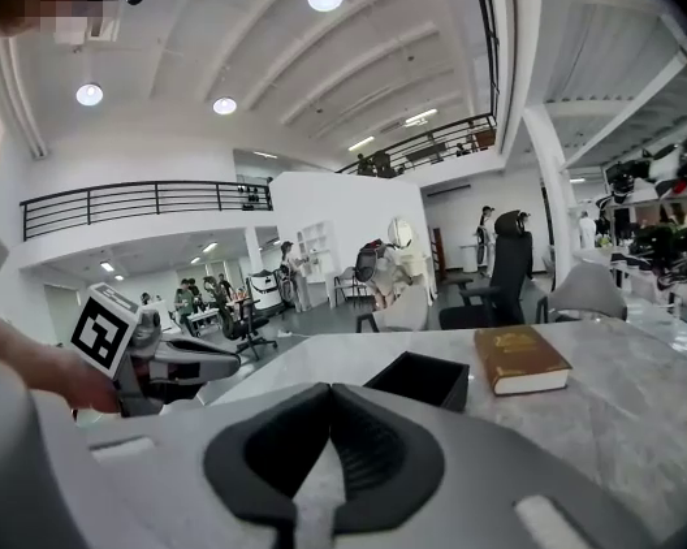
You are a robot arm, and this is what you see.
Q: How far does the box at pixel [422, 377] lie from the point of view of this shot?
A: 0.3 m
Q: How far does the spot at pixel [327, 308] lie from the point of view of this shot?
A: 4.2 m
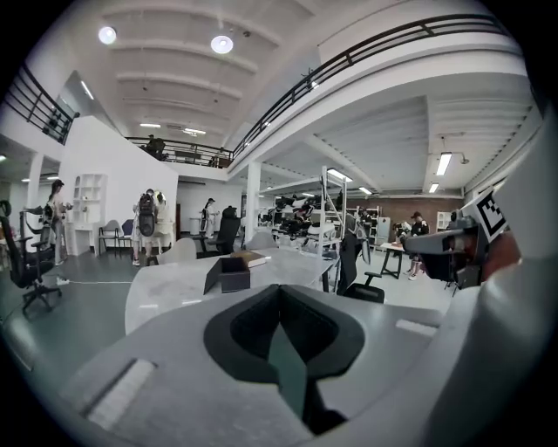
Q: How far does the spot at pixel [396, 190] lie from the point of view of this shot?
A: 4.7 m
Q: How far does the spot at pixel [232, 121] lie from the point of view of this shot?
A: 5.5 m
